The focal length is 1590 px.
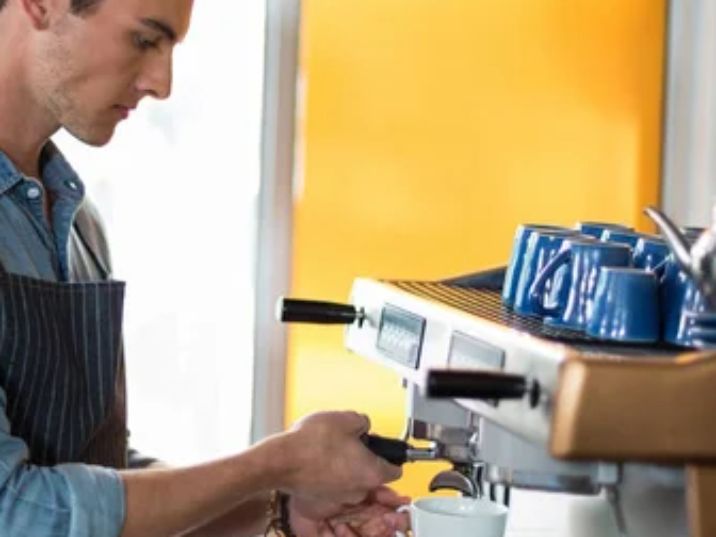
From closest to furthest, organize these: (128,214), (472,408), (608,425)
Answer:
(608,425) < (472,408) < (128,214)

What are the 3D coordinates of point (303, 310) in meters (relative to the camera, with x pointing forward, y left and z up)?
(1.87, 0.06, -0.05)

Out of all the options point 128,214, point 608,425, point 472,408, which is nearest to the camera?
point 608,425

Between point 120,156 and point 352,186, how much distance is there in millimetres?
427

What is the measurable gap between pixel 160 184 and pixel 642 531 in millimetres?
1583

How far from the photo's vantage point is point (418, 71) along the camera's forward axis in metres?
2.95

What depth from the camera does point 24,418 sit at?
1.64 m

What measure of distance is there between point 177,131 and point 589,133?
80cm

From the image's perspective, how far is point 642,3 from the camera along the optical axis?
122 inches

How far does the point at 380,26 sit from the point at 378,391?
2.20 ft

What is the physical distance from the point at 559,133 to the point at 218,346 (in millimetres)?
771

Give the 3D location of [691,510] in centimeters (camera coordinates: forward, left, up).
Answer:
(120, -25, -18)

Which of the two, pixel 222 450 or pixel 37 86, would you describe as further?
pixel 222 450

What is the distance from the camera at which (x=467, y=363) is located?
1.53 metres

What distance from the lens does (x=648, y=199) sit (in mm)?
3146

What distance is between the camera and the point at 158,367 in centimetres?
288

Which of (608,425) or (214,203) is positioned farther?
(214,203)

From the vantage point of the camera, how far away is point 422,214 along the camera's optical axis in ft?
9.71

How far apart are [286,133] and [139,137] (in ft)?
0.88

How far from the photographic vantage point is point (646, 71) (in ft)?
10.2

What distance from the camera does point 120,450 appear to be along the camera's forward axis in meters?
1.83

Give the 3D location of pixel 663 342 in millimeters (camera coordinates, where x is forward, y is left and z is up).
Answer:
(1501, -286, -69)

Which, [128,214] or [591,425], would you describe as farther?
[128,214]
